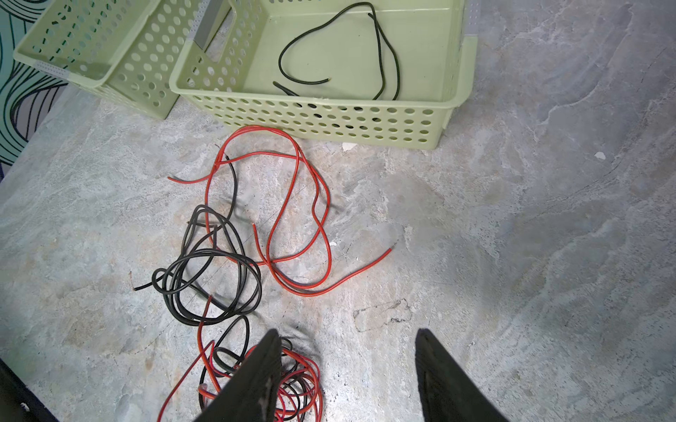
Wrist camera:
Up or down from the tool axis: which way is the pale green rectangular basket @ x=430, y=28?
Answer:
Up.
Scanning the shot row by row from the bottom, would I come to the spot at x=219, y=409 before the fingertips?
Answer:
Yes.
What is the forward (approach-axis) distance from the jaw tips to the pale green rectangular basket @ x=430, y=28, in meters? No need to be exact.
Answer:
~0.31 meters.
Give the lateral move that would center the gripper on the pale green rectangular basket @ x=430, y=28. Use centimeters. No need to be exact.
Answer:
Right: 11 centimeters.
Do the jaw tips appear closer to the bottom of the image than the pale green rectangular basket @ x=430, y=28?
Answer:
Yes.
